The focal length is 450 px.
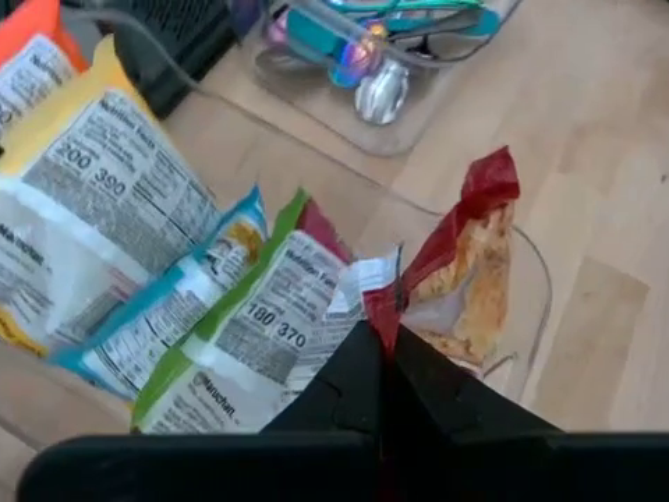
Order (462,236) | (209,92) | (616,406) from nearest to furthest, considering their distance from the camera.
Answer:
(462,236) → (616,406) → (209,92)

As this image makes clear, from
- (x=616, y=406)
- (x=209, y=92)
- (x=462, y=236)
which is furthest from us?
(x=209, y=92)

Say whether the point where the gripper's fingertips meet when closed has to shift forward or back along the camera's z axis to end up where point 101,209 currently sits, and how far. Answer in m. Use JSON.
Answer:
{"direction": "forward", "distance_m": 0.069}

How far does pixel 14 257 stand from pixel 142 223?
0.154ft

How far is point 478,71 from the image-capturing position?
359mm

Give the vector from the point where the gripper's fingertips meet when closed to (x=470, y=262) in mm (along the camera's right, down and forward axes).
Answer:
(25, -17, 3)

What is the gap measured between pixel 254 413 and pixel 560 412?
208 millimetres

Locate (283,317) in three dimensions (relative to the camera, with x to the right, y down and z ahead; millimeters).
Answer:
(-18, 23, 160)

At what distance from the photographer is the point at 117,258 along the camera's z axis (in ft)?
0.609

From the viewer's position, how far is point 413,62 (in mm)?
342

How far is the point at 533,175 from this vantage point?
330 millimetres

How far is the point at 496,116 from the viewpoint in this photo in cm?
34.5

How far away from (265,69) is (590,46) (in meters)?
0.273

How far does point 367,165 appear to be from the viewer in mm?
317

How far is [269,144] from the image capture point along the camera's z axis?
1.028 feet

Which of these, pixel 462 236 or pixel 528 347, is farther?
pixel 528 347

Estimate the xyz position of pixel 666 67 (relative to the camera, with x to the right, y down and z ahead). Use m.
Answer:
(0.281, -0.155, 0.382)

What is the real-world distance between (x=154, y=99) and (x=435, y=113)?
0.658ft

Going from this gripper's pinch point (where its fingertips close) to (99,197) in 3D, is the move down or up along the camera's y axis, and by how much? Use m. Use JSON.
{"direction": "up", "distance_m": 0.041}

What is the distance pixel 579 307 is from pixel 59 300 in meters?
0.296

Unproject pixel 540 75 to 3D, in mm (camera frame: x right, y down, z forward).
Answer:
(165, -141, 364)

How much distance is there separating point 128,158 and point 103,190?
0.017 metres

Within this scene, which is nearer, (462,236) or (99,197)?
(462,236)

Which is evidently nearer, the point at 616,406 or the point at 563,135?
the point at 616,406

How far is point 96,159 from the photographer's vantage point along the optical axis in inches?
6.90

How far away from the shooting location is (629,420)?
27.4 cm

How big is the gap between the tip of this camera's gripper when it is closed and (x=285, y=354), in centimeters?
5.7
